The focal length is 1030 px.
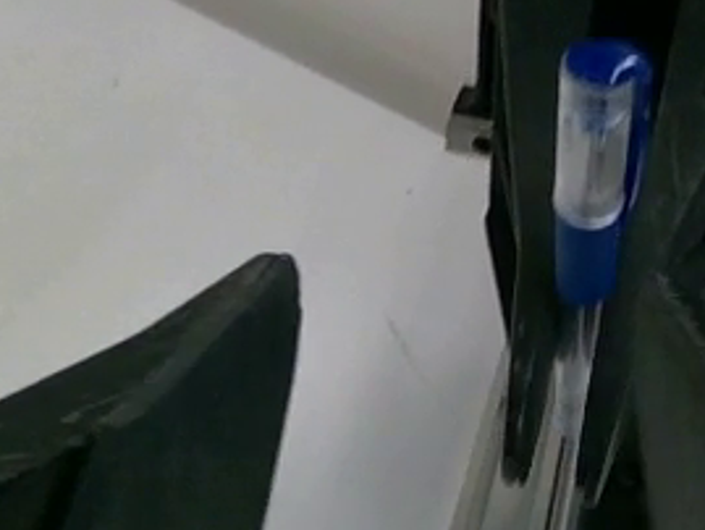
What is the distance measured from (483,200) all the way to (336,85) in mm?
157

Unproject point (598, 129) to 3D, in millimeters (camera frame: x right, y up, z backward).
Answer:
(36, 20, -147)

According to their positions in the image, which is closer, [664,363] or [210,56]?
[664,363]

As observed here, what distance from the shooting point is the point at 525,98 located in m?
0.192

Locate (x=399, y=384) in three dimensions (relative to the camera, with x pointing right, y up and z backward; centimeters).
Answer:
(3.2, -7.4, -66.2)

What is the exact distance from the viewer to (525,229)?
0.638 feet

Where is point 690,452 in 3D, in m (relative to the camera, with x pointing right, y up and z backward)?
(0.035, -0.019, -0.104)

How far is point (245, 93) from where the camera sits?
31.76 inches

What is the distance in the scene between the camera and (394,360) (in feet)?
2.210

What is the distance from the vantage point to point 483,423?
0.663m

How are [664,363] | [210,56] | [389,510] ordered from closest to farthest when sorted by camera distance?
[664,363]
[389,510]
[210,56]

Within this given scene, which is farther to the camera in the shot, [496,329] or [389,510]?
[496,329]

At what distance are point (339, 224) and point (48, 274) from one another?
0.202 meters

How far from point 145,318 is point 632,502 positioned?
315 millimetres

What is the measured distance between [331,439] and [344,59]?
39.7 centimetres

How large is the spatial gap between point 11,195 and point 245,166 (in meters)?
0.159

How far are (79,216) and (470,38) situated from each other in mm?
355

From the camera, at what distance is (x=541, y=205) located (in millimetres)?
193

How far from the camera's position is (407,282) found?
0.726m

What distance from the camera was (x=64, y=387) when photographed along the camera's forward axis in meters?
0.102

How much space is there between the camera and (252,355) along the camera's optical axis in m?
0.134

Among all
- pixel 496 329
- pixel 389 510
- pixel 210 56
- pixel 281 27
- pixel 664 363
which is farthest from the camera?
pixel 281 27
